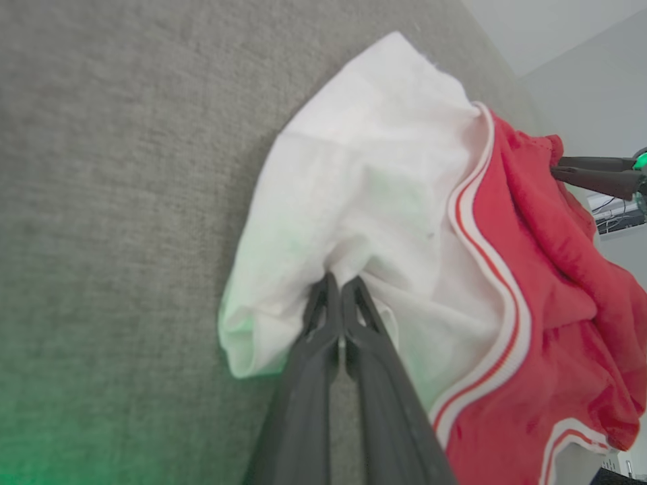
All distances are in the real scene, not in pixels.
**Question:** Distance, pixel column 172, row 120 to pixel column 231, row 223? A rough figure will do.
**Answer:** Best guess: 29 millimeters.

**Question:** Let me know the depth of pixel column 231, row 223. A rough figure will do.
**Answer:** Roughly 88 millimeters from the viewpoint.

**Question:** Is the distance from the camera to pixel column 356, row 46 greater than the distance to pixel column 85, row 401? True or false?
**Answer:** true

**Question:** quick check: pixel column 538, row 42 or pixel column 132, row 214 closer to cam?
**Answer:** Pixel column 132, row 214, it seems.

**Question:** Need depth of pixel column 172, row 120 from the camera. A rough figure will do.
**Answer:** Somewhere near 82 millimeters.

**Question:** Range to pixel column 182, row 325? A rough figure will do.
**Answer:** Around 77 millimeters.

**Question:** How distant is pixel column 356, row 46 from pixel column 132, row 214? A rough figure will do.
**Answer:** My estimate is 118 millimeters.

